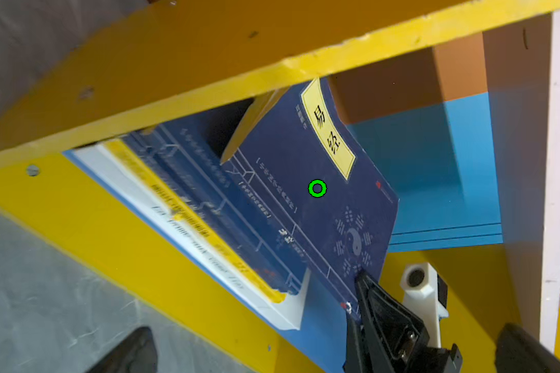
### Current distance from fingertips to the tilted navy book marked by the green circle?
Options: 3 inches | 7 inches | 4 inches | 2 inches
7 inches

